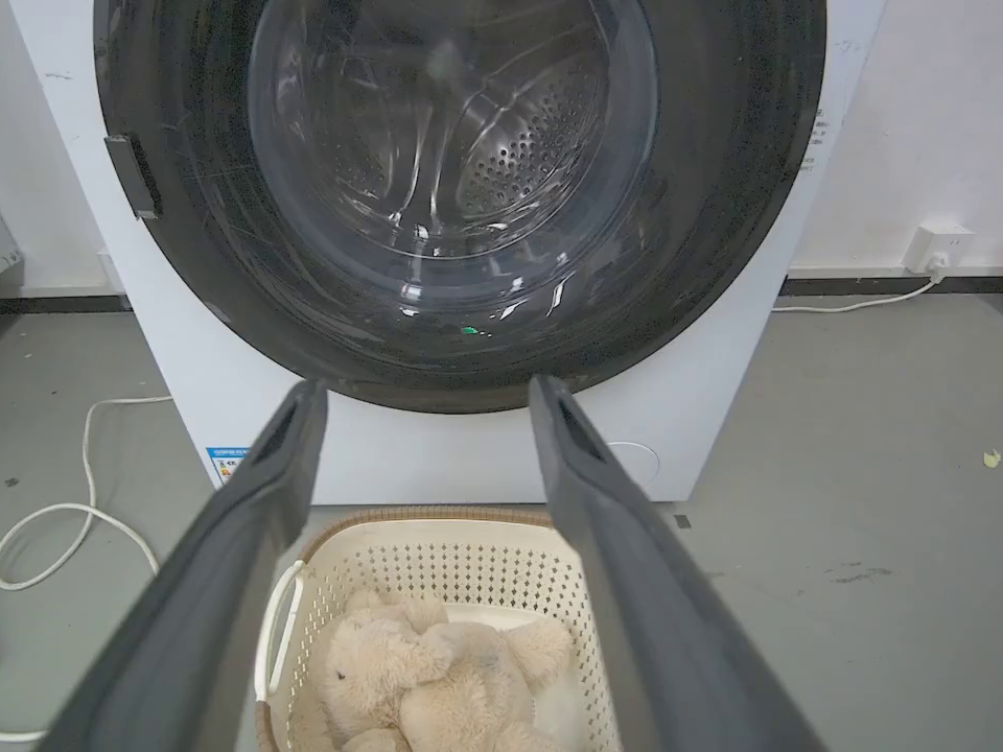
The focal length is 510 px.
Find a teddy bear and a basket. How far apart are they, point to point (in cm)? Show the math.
Teddy bear: at (439, 680), depth ≈ 41.7 cm
Basket: at (490, 560), depth ≈ 53.1 cm
Gap in the image plane ≈ 7.7 cm
Depth gap = 53.1 - 41.7 = 11.4 cm
Total distance = √(gap in the image plane² + depth gap²) = √(7.7² + 11.4²) = 13.8 cm
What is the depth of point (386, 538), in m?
0.520
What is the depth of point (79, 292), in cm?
109.9
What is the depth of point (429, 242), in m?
0.486
